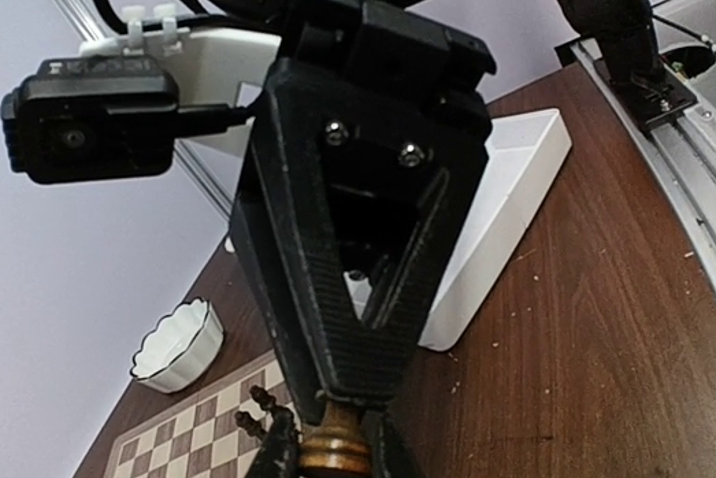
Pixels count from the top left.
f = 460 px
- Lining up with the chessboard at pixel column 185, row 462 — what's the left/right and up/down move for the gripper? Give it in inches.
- Translate 5.1 inches to the left and 10.7 inches down.
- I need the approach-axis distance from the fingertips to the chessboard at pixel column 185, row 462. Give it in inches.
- 6.1 inches forward.
